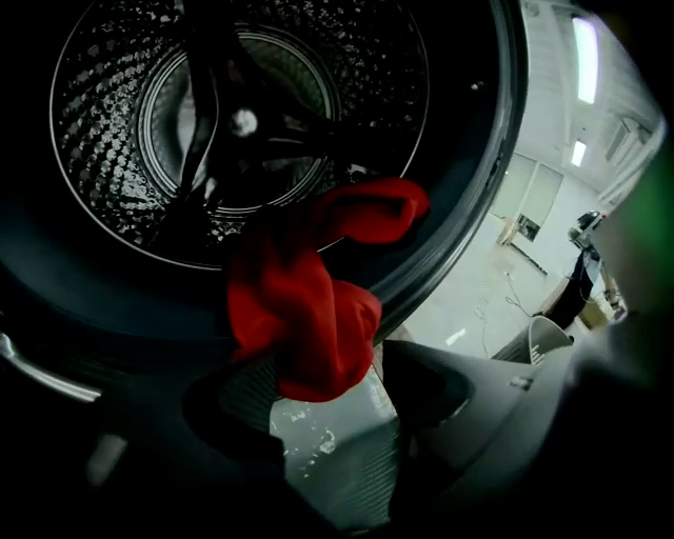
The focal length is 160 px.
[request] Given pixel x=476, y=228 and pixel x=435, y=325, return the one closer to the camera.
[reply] Should be pixel x=476, y=228.
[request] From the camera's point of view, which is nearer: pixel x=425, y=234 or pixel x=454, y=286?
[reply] Pixel x=425, y=234 is closest.
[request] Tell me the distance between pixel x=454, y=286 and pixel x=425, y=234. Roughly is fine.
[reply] About 143 centimetres apart.
